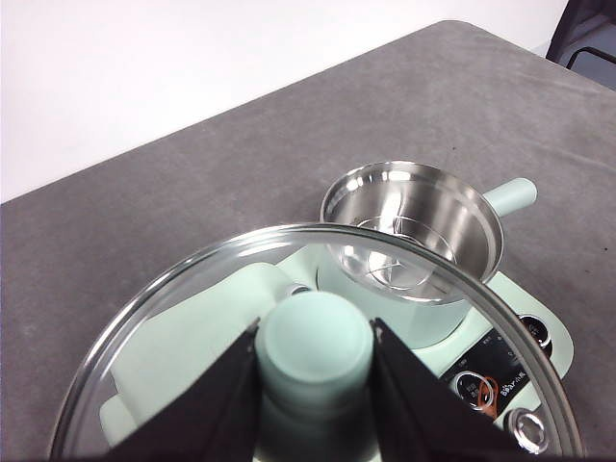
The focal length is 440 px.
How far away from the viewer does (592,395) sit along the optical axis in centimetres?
43.2

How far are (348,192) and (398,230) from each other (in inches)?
2.65

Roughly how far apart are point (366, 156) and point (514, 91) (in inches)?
13.16

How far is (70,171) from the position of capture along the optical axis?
59.9 cm

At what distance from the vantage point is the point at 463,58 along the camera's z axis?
848 millimetres

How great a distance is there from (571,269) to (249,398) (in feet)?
1.769

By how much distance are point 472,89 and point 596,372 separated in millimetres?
515

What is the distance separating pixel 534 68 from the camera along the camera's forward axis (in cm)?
83.5

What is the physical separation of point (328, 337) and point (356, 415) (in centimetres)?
2.0

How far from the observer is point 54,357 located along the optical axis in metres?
0.430

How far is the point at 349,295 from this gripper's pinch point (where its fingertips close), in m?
0.246

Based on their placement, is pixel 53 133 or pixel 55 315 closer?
pixel 55 315

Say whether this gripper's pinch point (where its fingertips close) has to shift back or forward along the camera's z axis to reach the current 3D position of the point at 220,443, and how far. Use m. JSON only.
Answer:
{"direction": "back", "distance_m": 0.038}

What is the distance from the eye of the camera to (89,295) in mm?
477

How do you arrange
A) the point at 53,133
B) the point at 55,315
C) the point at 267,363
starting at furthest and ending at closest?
1. the point at 53,133
2. the point at 55,315
3. the point at 267,363

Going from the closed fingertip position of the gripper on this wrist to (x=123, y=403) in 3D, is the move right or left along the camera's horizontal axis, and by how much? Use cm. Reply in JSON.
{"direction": "left", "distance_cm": 14.4}

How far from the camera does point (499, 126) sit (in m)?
0.713

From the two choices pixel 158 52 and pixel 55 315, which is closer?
pixel 55 315

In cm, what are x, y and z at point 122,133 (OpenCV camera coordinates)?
(-26.9, -13.7, 61.5)

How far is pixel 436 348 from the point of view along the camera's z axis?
39.4 cm

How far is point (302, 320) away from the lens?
0.109m

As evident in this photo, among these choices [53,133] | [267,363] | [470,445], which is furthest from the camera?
[53,133]

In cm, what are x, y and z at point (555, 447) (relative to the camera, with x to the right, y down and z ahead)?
(6.9, 6.2, 12.6)

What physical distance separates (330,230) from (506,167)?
54.7cm

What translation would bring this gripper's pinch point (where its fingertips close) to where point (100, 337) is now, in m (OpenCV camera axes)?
(-0.074, 0.007, 0.027)

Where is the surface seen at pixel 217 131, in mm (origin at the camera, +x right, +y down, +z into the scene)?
(-150, -153, 671)
